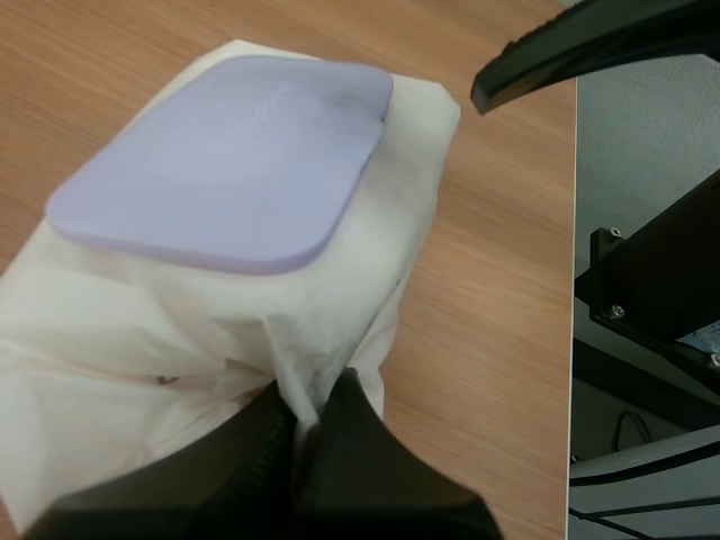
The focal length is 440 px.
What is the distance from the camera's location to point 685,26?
9.6 centimetres

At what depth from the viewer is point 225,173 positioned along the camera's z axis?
102 millimetres

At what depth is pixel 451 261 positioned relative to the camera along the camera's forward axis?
24.4 cm

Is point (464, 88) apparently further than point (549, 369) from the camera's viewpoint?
Yes

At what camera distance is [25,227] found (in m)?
0.178

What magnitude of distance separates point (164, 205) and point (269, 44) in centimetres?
25.6

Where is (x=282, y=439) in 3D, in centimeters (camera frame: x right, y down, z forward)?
(-1.6, 3.2, 8.2)

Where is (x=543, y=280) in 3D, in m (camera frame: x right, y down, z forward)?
(0.104, 0.007, 0.259)

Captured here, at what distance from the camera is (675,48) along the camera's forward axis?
0.327 feet

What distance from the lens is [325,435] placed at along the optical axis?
77 millimetres

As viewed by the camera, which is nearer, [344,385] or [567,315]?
[344,385]

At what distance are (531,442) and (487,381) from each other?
33 mm

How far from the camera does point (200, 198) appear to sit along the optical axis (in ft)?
0.314

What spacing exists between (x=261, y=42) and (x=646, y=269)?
0.968 feet

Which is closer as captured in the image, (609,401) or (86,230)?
(86,230)

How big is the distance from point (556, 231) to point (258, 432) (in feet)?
0.853

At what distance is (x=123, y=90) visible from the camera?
0.237 m
